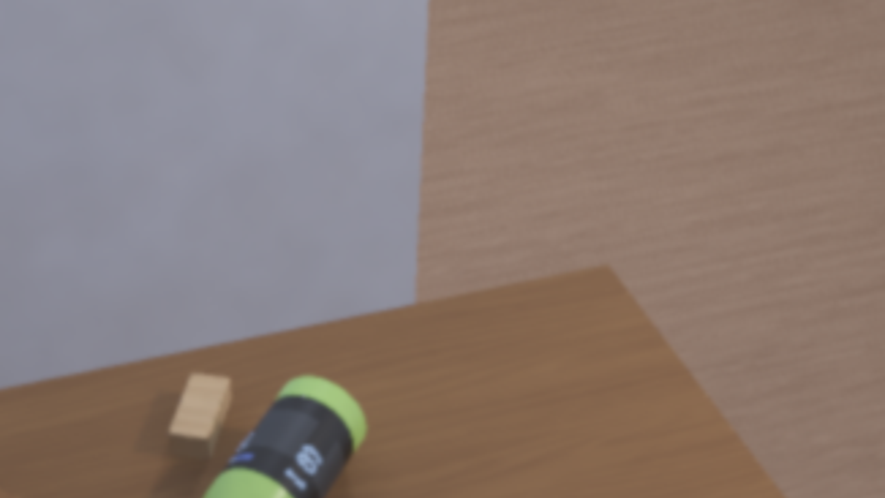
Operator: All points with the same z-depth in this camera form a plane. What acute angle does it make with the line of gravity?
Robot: Around 37°
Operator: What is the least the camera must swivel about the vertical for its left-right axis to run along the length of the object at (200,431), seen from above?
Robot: Around 83°
